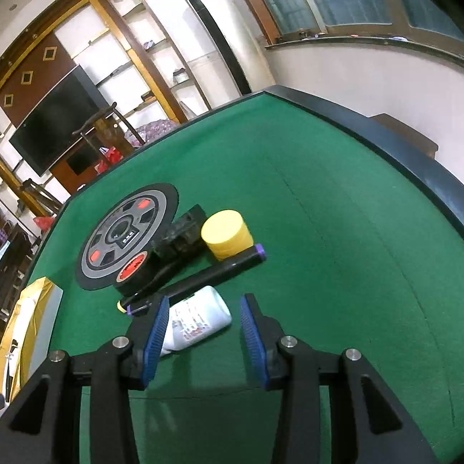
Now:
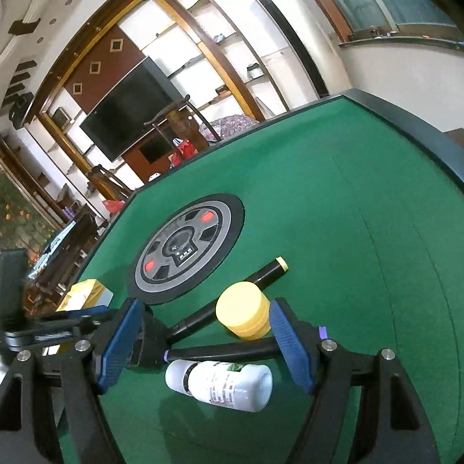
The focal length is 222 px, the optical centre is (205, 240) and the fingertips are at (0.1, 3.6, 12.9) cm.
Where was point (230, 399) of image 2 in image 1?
[202, 320]
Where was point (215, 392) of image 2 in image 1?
[186, 324]
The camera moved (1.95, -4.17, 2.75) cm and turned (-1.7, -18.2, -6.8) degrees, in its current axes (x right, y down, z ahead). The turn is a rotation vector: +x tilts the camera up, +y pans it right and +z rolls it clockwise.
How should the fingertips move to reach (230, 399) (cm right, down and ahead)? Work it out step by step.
Same point in image 1: (202, 320)
Lens distortion: too large to triangulate
Depth by eye ≈ 11.3 cm
Right of the camera ≈ 1.6 cm
Down from the camera ≈ 10.0 cm
From the fingertips = (right, down, depth) − fingertips = (1.6, 10.0, 11.3) − (0.1, 3.6, 12.9) = (1.5, 6.4, -1.6) cm
Would the fingertips close on that exact spot? no
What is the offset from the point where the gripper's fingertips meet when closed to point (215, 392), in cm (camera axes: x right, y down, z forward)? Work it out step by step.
Same point in image 1: (186, 324)
Lens distortion: too large to triangulate
Depth by eye ≈ 11.9 cm
Right of the camera ≈ 0.6 cm
Down from the camera ≈ 9.9 cm
From the fingertips = (right, down, depth) − fingertips = (0.6, 9.9, 11.9) − (0.1, 3.6, 12.9) = (0.5, 6.3, -1.0) cm
Would the fingertips close on that exact spot? no
